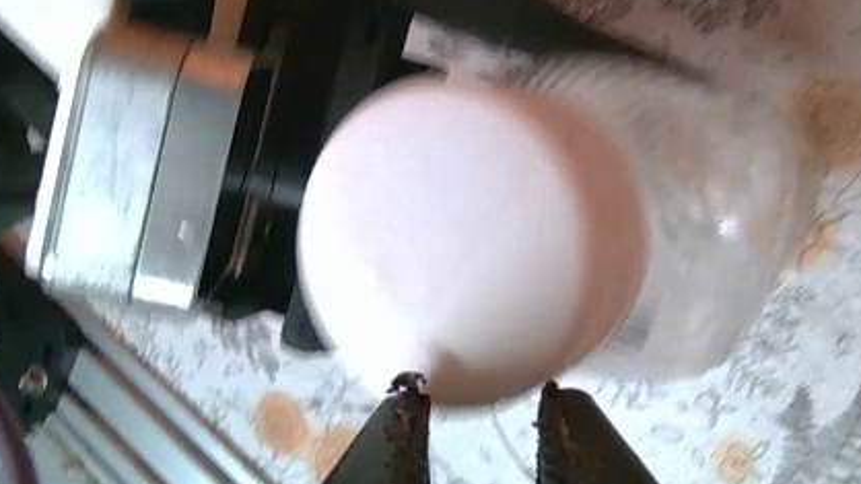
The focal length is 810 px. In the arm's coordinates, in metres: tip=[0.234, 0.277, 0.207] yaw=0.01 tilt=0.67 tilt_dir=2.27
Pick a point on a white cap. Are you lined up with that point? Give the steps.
White cap: at (472, 237)
Going straight down, the gripper lands at: (483, 430)
Offset right in the image ≈ 0.002 m
Offset up in the image ≈ 0.023 m
Image right, in the arm's axes = (cos(yaw), sin(yaw)) = (cos(0.01), sin(0.01)) = (1.000, 0.010)
Image up, in the arm's axes = (-sin(yaw), cos(yaw)) = (-0.010, 1.000)
Move = offset right × image right + offset up × image up = 0.002 × (1.000, 0.010) + 0.023 × (-0.010, 1.000) = (0.002, 0.023) m
Target = tip + move = (0.234, 0.277) + (0.002, 0.023) = (0.236, 0.300) m
Length of the move = √(0.002² + 0.023²) = 0.023 m
Lined up (within 0.02 m)? 0.023 ≥ 0.02, so no
